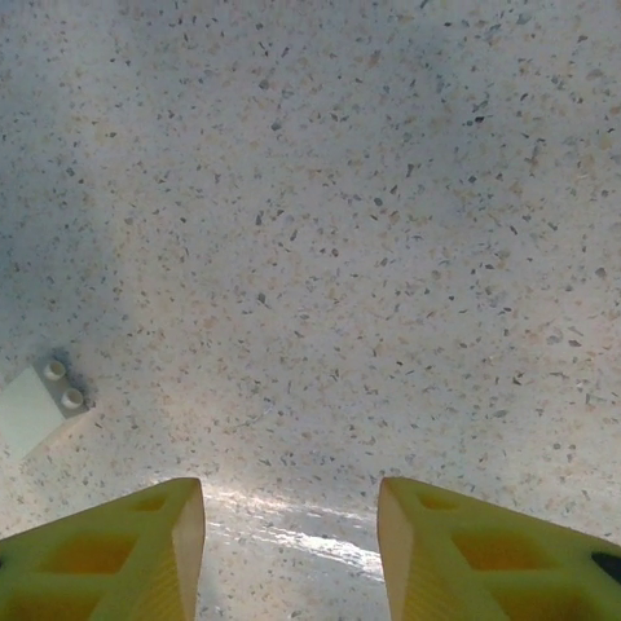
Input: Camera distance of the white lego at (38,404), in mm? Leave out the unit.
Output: 230
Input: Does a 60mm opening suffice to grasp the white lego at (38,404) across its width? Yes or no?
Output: yes
